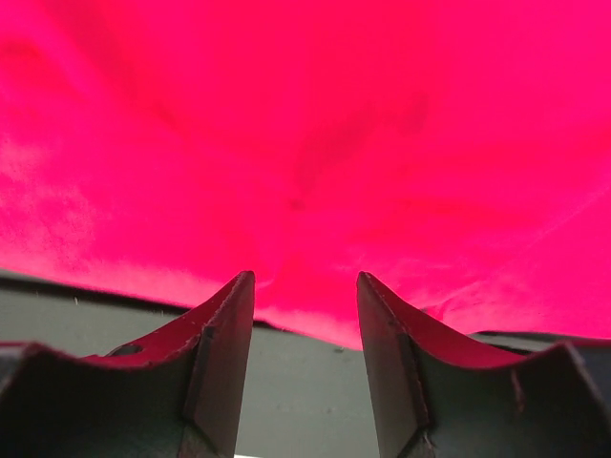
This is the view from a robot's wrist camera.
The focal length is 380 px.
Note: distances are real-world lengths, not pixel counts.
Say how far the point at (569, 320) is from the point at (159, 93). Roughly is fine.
Around 23 cm, point to point.
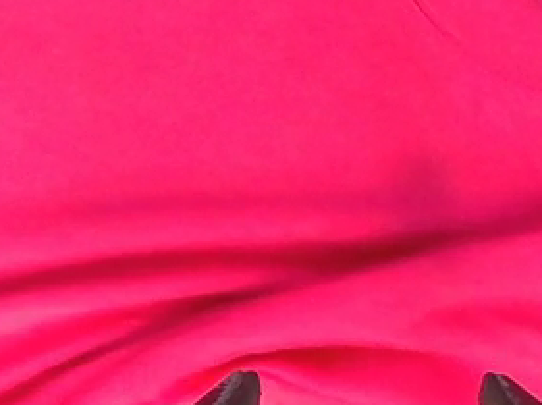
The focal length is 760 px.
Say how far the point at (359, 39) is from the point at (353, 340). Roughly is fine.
Around 10 cm, point to point.
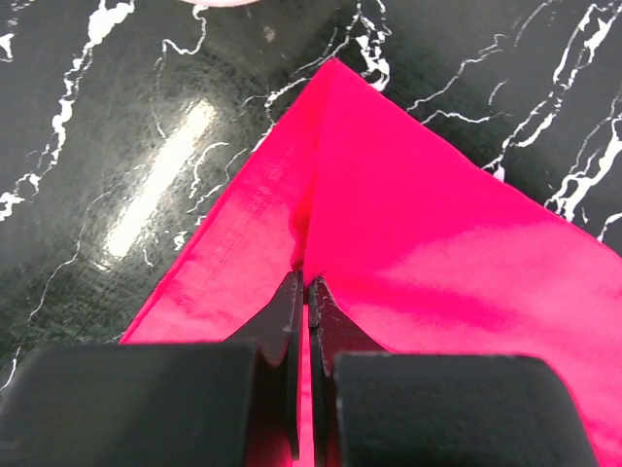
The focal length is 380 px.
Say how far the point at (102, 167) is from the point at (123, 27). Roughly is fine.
Around 8 cm, point to point.
